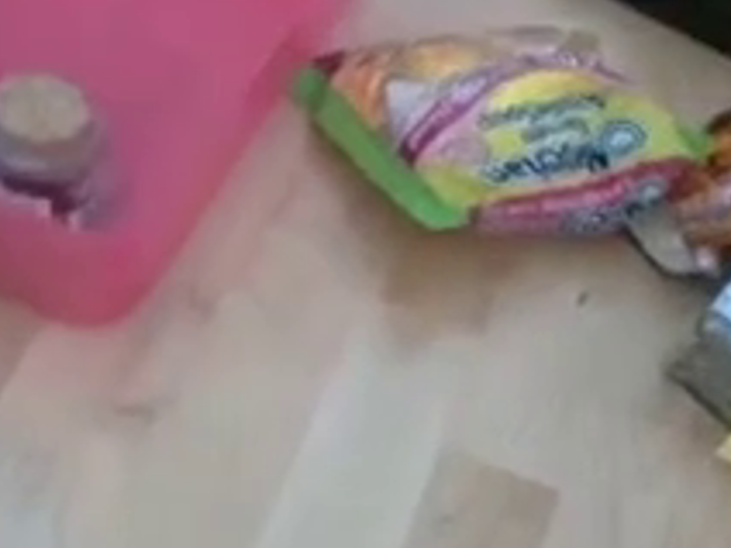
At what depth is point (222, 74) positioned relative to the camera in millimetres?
499

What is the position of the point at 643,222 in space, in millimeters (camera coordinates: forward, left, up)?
(489, -122, 24)

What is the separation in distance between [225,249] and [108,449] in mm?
93

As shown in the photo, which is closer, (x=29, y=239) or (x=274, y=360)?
(x=29, y=239)

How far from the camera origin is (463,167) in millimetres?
438

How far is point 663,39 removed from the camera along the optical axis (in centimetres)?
57.8

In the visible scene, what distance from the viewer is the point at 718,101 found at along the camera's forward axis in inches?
22.13

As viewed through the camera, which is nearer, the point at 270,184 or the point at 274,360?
the point at 274,360

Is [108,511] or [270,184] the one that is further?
[270,184]

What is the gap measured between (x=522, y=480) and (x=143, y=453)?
132 millimetres

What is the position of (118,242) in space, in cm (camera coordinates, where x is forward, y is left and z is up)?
(38.2, 7.4, 0.8)

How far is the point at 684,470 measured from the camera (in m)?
0.431

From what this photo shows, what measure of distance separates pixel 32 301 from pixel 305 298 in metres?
0.093

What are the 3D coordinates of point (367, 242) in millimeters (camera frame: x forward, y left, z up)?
(465, -3, 12)

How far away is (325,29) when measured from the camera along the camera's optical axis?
0.509 meters

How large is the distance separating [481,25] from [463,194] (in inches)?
5.98

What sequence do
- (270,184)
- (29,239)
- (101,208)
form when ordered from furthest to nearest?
(270,184), (101,208), (29,239)

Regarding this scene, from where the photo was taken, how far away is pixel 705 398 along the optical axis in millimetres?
446

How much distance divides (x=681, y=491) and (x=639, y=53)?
0.804ft

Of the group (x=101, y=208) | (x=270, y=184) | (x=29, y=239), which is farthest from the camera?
(x=270, y=184)

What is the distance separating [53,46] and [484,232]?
184mm

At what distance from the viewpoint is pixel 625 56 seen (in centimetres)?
56.4

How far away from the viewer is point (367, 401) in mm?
423
